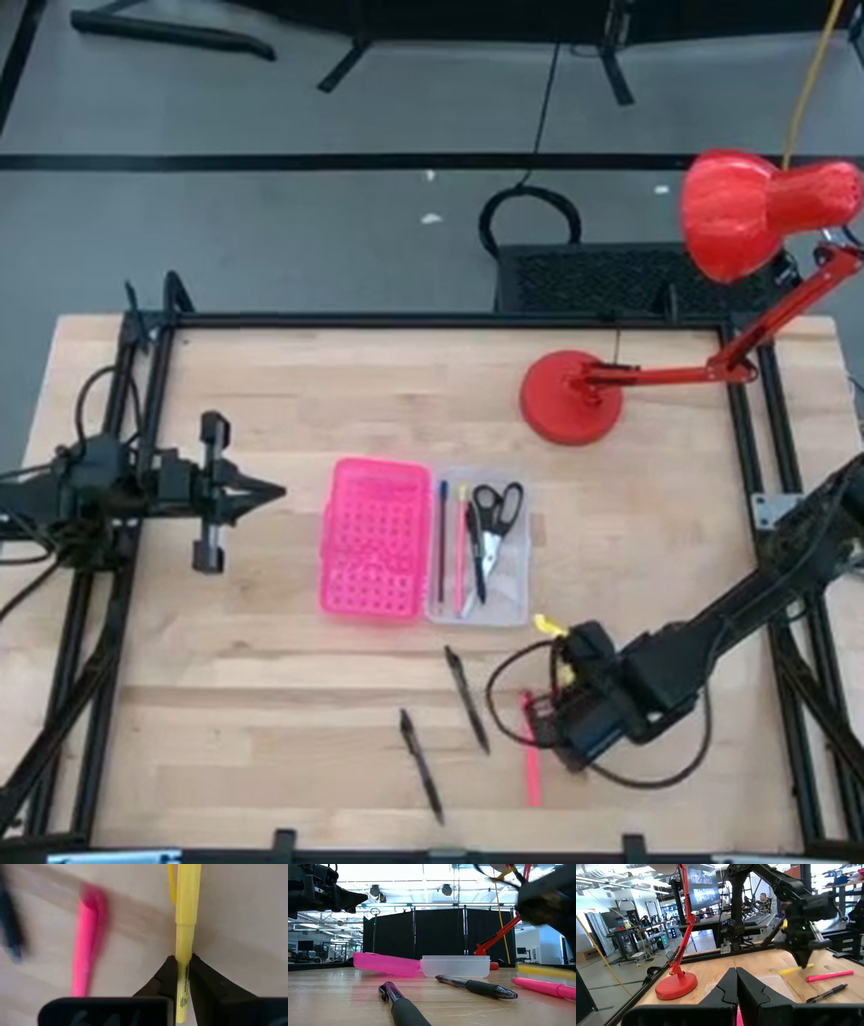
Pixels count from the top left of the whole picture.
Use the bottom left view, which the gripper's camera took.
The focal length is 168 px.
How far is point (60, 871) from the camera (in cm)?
9.9
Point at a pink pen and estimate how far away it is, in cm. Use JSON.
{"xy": [87, 943], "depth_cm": 10.4}
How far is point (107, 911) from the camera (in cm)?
10.2
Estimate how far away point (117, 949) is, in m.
0.108
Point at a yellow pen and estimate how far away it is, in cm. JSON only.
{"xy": [188, 902], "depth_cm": 8.6}
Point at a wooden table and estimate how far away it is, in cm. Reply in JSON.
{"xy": [258, 902], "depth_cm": 8.6}
